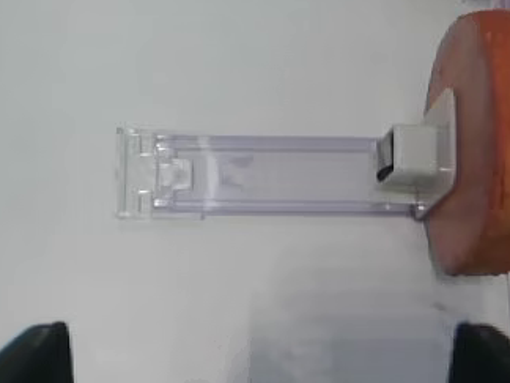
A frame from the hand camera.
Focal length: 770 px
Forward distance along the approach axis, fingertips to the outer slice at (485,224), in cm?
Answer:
11.7 cm
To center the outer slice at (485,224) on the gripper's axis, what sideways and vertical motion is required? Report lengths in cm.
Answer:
Right 7.2 cm, down 3.3 cm
